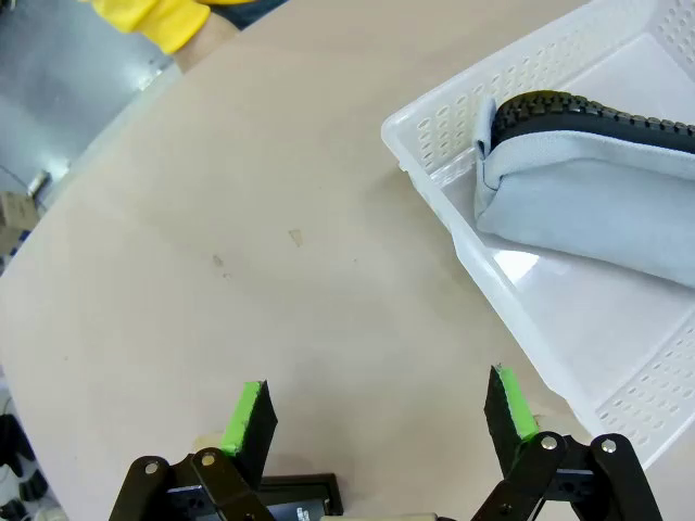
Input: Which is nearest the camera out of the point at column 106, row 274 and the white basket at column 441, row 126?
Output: white basket at column 441, row 126
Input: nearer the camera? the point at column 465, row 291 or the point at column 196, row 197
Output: point at column 465, row 291
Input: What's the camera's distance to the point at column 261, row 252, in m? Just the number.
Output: 0.264
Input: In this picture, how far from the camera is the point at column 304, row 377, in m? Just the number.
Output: 0.248
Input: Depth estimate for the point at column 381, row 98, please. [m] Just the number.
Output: 0.263
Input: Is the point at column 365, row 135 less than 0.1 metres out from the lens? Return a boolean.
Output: False
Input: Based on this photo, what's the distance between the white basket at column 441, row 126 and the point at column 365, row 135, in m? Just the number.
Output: 0.075
